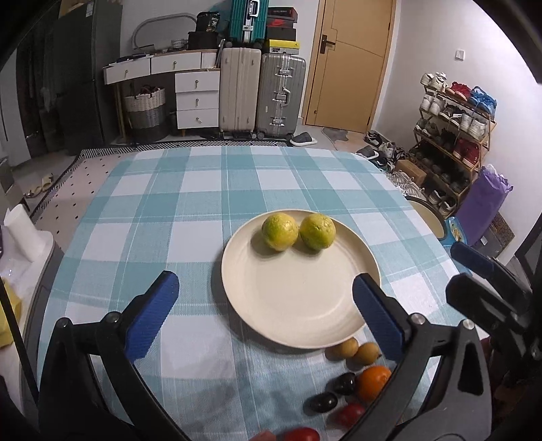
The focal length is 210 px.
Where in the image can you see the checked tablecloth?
[190, 203]

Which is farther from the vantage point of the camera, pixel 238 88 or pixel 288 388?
pixel 238 88

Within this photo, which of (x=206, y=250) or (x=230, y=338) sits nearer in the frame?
(x=230, y=338)

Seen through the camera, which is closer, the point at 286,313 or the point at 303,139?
the point at 286,313

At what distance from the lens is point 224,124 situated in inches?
59.82

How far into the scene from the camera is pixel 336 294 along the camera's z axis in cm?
23.9

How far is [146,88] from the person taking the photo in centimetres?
124.2

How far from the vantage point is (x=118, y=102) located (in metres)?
1.203

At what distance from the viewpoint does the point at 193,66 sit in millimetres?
1140

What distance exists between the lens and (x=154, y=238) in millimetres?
269

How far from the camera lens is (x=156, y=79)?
1.302 meters

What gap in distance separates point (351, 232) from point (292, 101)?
1.500 m

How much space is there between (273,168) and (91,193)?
4.084 feet

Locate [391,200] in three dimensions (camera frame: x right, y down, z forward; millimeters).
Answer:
(272, -42, 415)

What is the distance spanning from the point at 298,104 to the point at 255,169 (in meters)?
1.350

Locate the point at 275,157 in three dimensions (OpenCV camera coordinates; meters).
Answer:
(0.010, -0.151, 0.484)

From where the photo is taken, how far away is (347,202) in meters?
0.387

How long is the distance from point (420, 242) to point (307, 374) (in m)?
0.316
